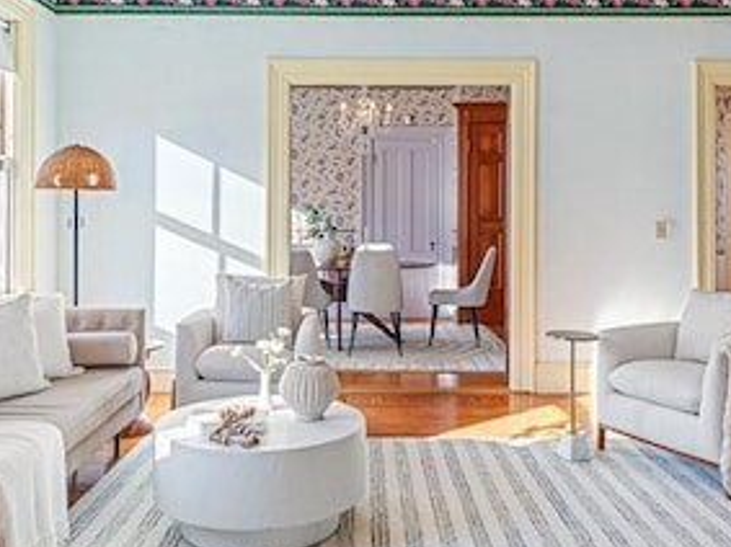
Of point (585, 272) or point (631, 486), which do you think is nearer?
point (631, 486)

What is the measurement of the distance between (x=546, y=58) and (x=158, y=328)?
3070mm

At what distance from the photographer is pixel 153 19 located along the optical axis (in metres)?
5.34

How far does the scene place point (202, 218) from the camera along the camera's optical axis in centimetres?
547

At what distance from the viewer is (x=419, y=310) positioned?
9278 millimetres

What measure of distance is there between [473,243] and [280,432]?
229 inches

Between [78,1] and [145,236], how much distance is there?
158 cm

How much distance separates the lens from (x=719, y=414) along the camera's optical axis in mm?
3576

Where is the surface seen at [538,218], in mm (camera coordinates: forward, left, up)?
(5428, -1117, 367)

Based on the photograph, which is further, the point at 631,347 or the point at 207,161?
the point at 207,161

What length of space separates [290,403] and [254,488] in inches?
17.4

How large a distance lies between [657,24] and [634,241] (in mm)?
1410

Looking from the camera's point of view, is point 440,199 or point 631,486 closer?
point 631,486

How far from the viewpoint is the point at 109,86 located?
5.38m

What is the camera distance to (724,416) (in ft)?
11.6

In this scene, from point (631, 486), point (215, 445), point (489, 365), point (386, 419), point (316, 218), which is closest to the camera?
point (215, 445)

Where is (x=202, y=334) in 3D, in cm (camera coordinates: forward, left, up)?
(449, 86, -31)

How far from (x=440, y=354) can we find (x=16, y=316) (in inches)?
160

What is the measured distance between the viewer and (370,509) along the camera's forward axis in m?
3.42

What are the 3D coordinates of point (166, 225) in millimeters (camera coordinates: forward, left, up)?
(5479, 1293, 320)

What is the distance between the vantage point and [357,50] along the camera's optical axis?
536 cm

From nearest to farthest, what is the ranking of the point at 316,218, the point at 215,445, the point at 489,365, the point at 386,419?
the point at 215,445 < the point at 386,419 < the point at 489,365 < the point at 316,218

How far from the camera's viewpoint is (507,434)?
15.0ft
